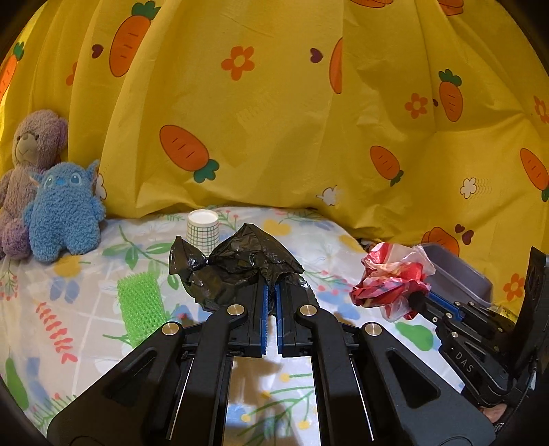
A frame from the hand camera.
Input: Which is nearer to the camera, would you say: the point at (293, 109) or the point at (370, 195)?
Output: The point at (293, 109).
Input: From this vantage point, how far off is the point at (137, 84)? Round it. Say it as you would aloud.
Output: Twenty-four centimetres.
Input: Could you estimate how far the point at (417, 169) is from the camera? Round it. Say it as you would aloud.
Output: Fifty-seven centimetres.
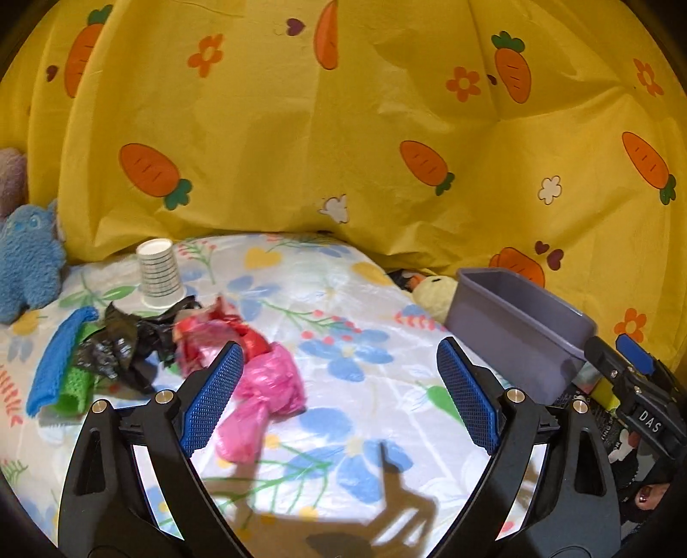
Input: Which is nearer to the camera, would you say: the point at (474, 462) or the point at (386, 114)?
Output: The point at (474, 462).
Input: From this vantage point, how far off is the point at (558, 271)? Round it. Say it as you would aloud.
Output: Forty-three centimetres.
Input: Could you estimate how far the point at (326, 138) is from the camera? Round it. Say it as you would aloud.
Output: Thirty-six centimetres.
